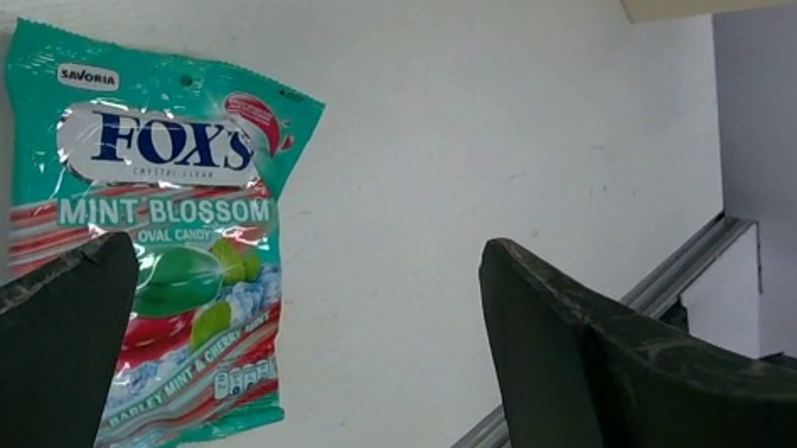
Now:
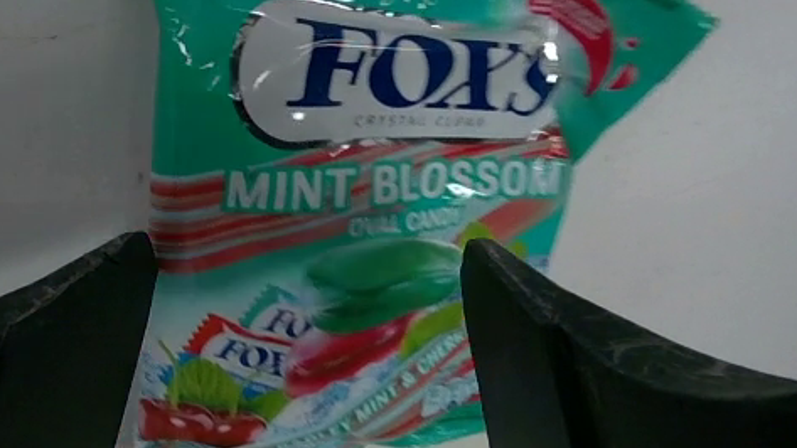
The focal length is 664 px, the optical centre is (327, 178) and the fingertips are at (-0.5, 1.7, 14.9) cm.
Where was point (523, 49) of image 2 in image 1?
[225, 128]
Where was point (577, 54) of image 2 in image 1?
[260, 134]
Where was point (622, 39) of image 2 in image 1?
[281, 122]
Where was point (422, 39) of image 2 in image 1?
[165, 122]
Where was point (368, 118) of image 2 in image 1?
[141, 169]
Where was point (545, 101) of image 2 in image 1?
[248, 162]
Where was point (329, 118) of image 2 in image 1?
[117, 167]
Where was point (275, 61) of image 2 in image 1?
[82, 133]
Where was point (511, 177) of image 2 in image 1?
[238, 210]
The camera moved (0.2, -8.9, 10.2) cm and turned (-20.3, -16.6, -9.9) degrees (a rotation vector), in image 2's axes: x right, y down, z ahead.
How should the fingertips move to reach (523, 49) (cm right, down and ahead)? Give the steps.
Match in image 1: (225, 128)
Lens distortion: small
With the camera's turn undone = (225, 128) rotated by (20.3, 16.6, 9.9) degrees = (453, -128)
Disparity in y = -128 - 49 = -177 px
Pixels from centre = -128 - 178 = -306 px
Depth = (focal length * move down - pixels from centre * move ahead) / disparity = (664 * (-8.9) - (-306) * 10.2) / (-177) = (-5909.6 - (-3121.2)) / (-177) = -2788.4 / (-177) = 15.8 cm
Right of the camera = (x - centre x) * depth / focal length = (523 - 327) * 15.8 / 664 = 4.7 cm
Down from the camera = (y - centre y) * depth / focal length = (49 - 178) * 15.8 / 664 = -3.1 cm
From the fingertips = (right, down, depth) - fingertips = (4.7, -3.1, 15.8) - (-0.5, 1.7, 14.9) = (5.2, -4.8, 0.9) cm
Would closing now pinch that exact spot? no
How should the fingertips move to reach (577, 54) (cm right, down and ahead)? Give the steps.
Match in image 1: (260, 134)
Lens distortion: small
With the camera's turn undone = (260, 134) rotated by (20.3, 16.6, 9.9) degrees = (490, -117)
Disparity in y = -117 - 54 = -171 px
Pixels from centre = -117 - 178 = -295 px
Depth = (focal length * move down - pixels from centre * move ahead) / disparity = (664 * (-8.9) - (-295) * 10.2) / (-171) = (-5909.6 - (-3009)) / (-171) = -2900.6 / (-171) = 17.0 cm
Right of the camera = (x - centre x) * depth / focal length = (577 - 327) * 17.0 / 664 = 6.4 cm
Down from the camera = (y - centre y) * depth / focal length = (54 - 178) * 17.0 / 664 = -3.2 cm
From the fingertips = (right, down, depth) - fingertips = (6.4, -3.2, 17.0) - (-0.5, 1.7, 14.9) = (6.9, -4.9, 2.1) cm
Would closing now pinch that exact spot? no
